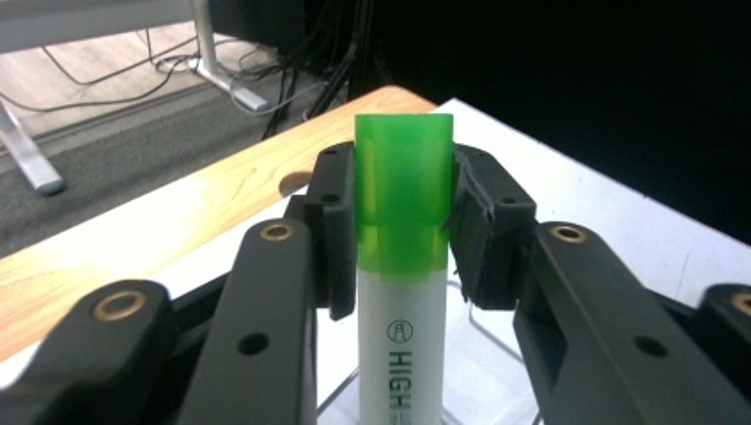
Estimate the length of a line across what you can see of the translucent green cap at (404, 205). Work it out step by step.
Physical size: about 4.4 cm
Opposite edges: (404, 115), (404, 280)
Size in pixels = 280 - 115 = 165 px
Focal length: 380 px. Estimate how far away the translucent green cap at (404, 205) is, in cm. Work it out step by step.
Depth = focal length * physical size / size in pixels = 380 * 4.4 / 165 = 10.1 cm
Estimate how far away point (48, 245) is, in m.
0.291
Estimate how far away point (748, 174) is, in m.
0.787
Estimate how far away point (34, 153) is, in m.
1.156
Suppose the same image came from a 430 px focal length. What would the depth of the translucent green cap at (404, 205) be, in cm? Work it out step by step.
Depth = focal length * physical size / size in pixels = 430 * 4.4 / 165 = 11.5 cm
